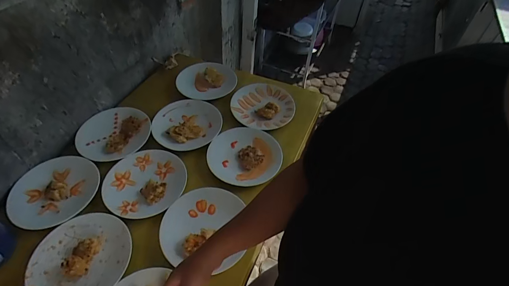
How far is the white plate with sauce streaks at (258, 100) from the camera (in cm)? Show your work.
Edges: (230, 106), (295, 106)
True size ≈ 22.3 cm
Size in pixels = 295 - 230 = 65 px
Focal length ≈ 290 px
Depth = focal length * true size / size in pixels = 290 * 22.3 / 65 = 99.5 cm
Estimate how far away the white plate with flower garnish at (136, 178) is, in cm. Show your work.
Edges: (101, 183), (186, 183)
True size ≈ 22.3 cm
Size in pixels = 186 - 101 = 85 px
Depth = focal length * true size / size in pixels = 290 * 22.3 / 85 = 76.1 cm
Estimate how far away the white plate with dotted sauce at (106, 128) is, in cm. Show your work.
Edges: (77, 151), (148, 116)
True size ≈ 24.2 cm
Size in pixels = sqrt((148 - 77)^2 + (151 - 116)^2) = 79 px
Depth = focal length * true size / size in pixels = 290 * 24.2 / 79 = 88.8 cm
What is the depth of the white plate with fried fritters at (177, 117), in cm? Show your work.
Edges: (151, 125), (222, 125)
True size ≈ 22.4 cm
Size in pixels = 222 - 151 = 71 px
Depth = focal length * true size / size in pixels = 290 * 22.4 / 71 = 91.5 cm
